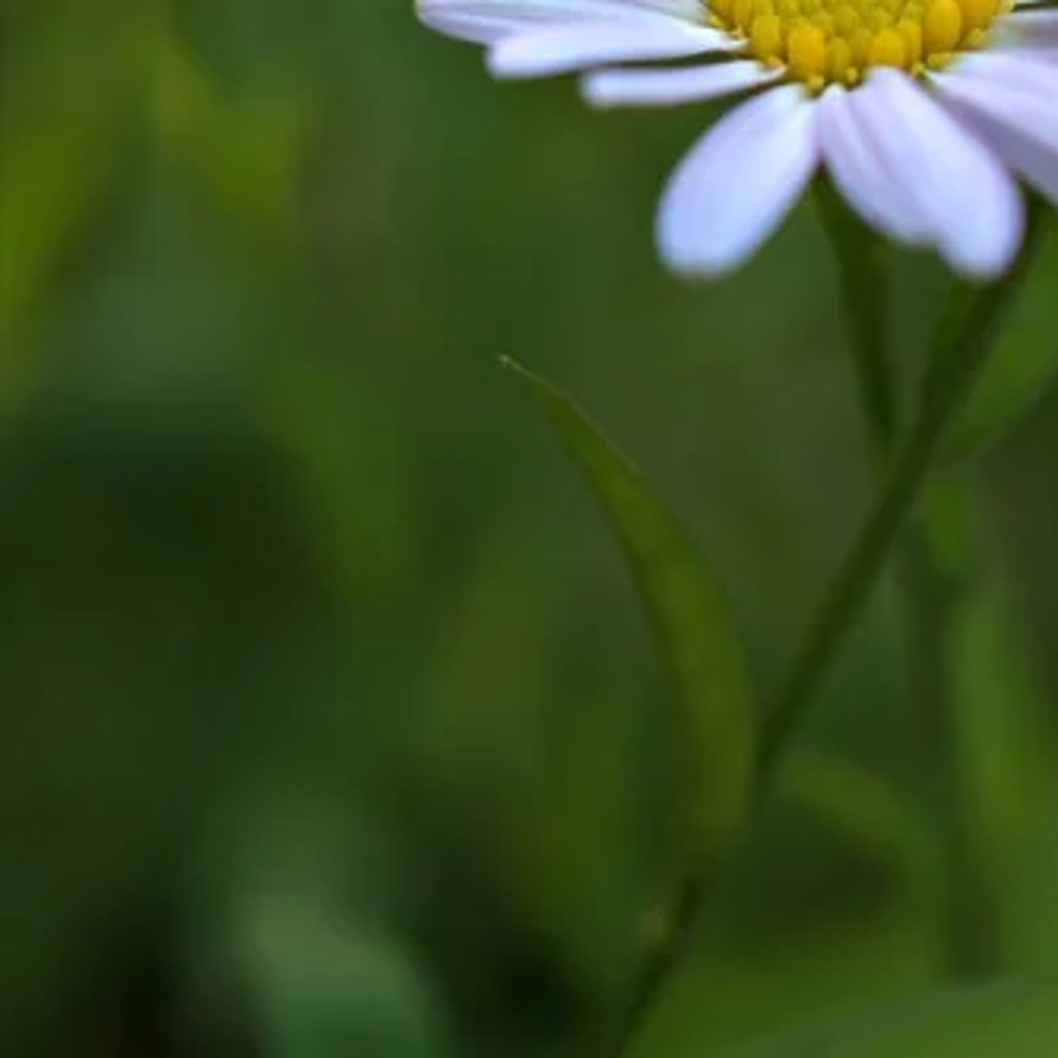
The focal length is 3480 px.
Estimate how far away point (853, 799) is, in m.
0.13
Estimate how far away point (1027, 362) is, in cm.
11.4
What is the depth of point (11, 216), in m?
0.17
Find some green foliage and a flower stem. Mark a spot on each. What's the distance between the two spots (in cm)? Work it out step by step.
Green foliage: pixel (676, 631), depth ≈ 11.3 cm
Flower stem: pixel (920, 612), depth ≈ 12.6 cm
Gap in the image plane ≈ 0.9 cm
Depth gap = 12.6 - 11.3 = 1.3 cm
Straight-line distance = sqrt(gap in the image plane^2 + depth gap^2) = sqrt(0.9^2 + 1.3^2) = 1.6 cm
